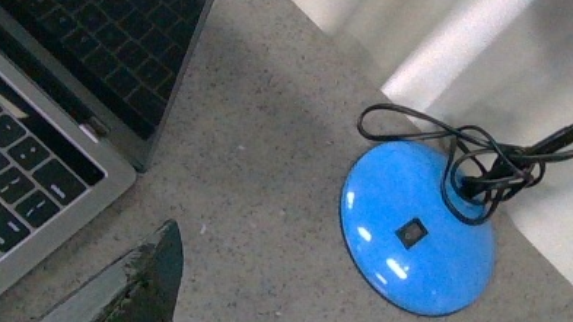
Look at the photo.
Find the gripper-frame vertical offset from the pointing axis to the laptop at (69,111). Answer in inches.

In the gripper frame, the vertical correction needed to align with the laptop at (69,111) is 4.2 in down.

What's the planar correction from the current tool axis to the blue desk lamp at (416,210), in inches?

It's 1.2 in right and 8.3 in down in the gripper's frame.

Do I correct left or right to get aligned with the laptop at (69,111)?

Left, that's it.

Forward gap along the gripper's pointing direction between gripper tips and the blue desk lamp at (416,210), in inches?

I'd say 10.1 in.

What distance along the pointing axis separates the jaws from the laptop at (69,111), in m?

0.225 m.

